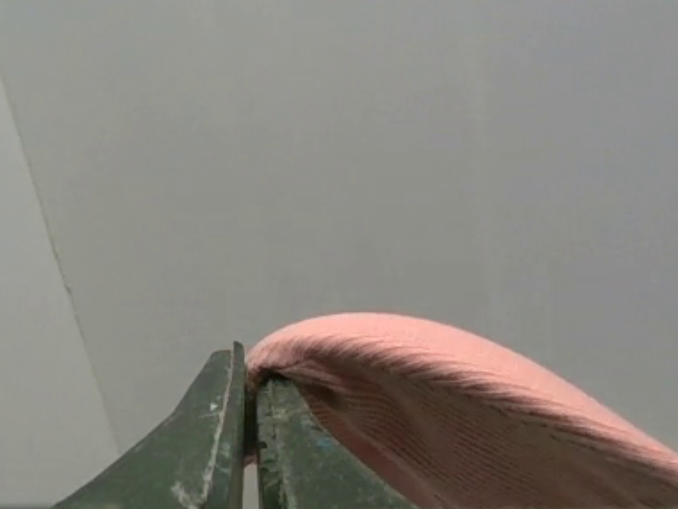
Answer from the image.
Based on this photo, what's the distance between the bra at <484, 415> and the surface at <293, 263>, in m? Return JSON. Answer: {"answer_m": 0.513}
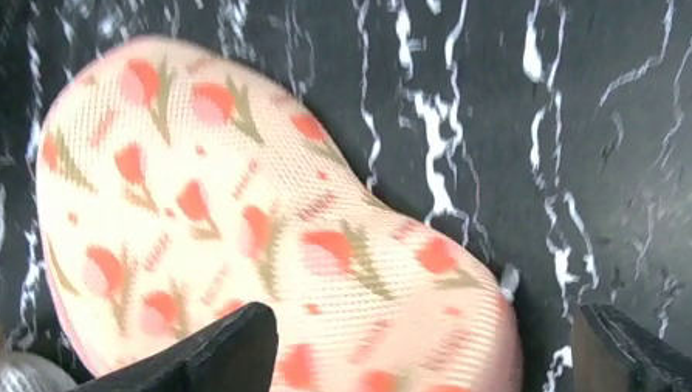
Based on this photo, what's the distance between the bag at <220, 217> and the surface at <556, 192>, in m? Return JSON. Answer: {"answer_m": 0.163}
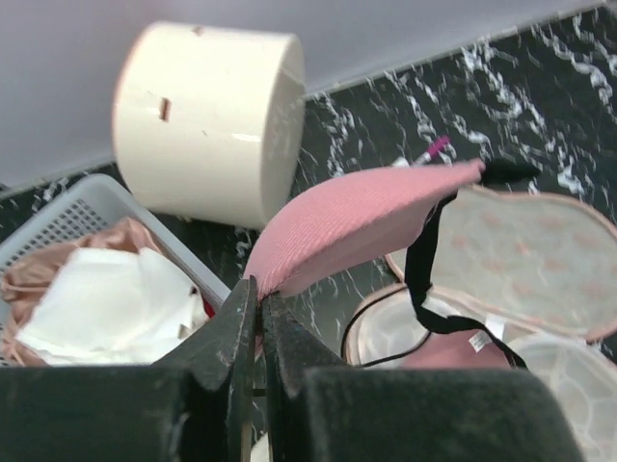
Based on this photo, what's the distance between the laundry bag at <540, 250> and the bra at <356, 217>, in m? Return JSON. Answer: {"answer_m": 0.534}
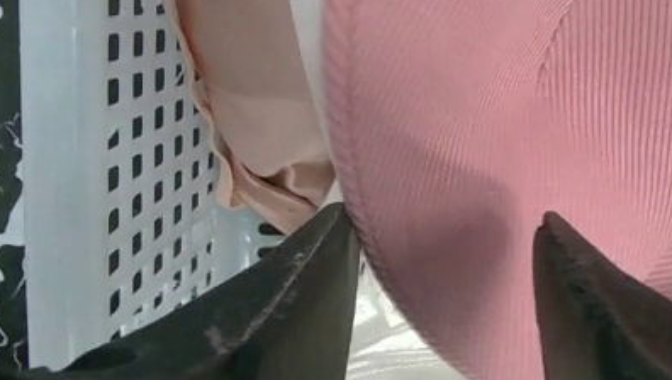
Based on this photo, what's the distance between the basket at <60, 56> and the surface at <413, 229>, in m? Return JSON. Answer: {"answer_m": 0.082}
